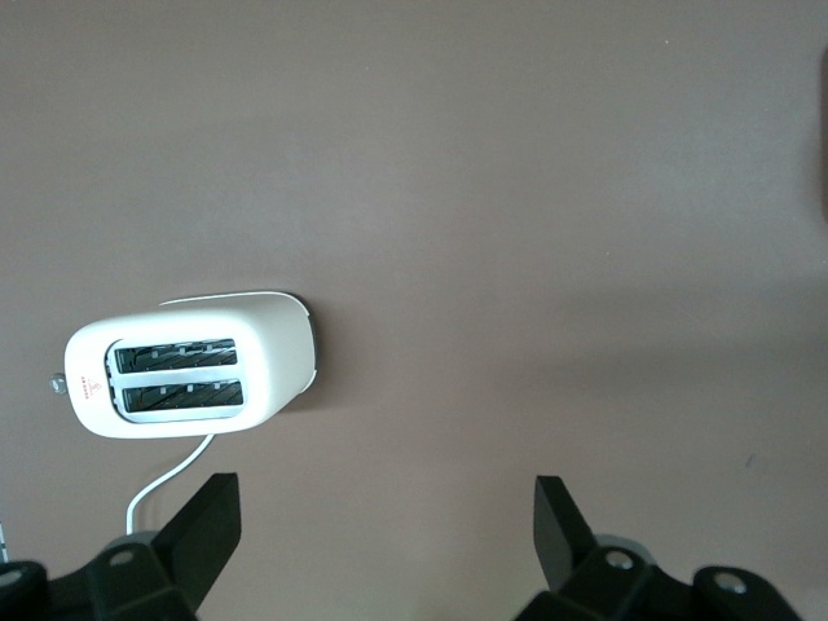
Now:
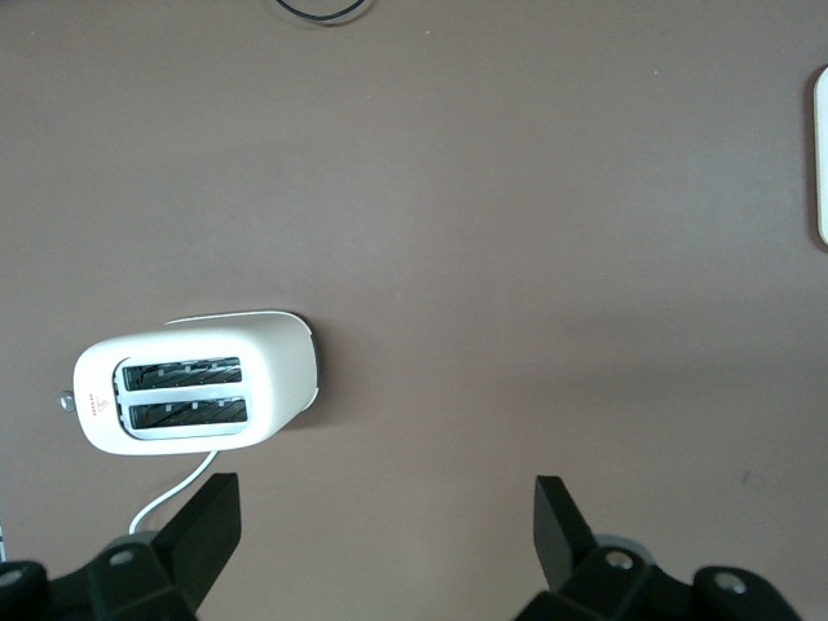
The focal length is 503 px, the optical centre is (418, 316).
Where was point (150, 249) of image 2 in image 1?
[142, 227]
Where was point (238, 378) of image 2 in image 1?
[234, 360]
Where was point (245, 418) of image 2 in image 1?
[241, 401]
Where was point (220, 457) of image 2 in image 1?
[217, 440]
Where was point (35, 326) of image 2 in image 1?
[26, 307]
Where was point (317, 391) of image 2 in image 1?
[315, 373]
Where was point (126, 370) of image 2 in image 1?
[118, 352]
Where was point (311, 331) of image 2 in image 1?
[308, 312]
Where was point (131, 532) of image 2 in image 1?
[129, 514]
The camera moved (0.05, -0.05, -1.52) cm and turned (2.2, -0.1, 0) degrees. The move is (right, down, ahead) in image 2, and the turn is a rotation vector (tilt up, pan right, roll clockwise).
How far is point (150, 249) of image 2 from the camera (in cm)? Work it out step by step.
In image 1: (142, 227)
Lens distortion: small
Corrected for the turn = (142, 227) rotated by (-2.2, 0.1, 0) degrees = (145, 247)
Disparity in x = 145 − 150 = -5 px, too small to triangulate
Estimated depth ≈ 66.3 cm
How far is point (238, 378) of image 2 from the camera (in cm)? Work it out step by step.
In image 1: (234, 360)
Lens distortion: small
Corrected for the turn = (234, 360) rotated by (-2.2, 0.1, 0) degrees = (234, 380)
Disparity in x = 234 − 238 = -4 px, too small to triangulate
Estimated depth ≈ 53.0 cm
